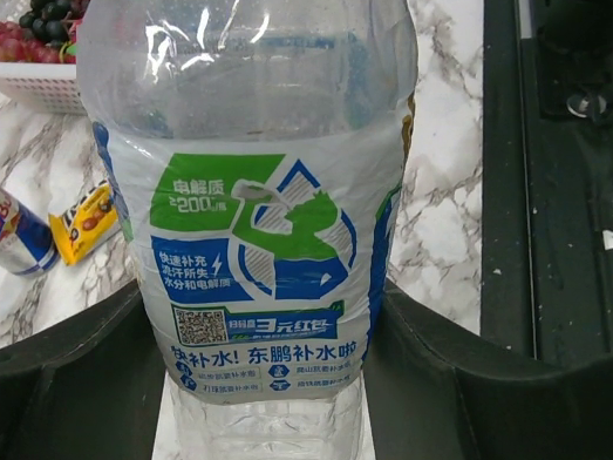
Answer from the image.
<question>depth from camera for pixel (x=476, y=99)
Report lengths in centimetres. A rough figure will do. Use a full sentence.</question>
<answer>Relative to the camera, pixel (x=476, y=99) sits at a depth of 44 cm.</answer>
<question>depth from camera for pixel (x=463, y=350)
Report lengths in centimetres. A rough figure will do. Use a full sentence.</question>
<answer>Relative to the camera, pixel (x=463, y=350) sits at a depth of 8 cm.</answer>
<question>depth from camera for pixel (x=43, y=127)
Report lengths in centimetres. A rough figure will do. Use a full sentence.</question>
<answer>Relative to the camera, pixel (x=43, y=127) sits at a depth of 52 cm.</answer>
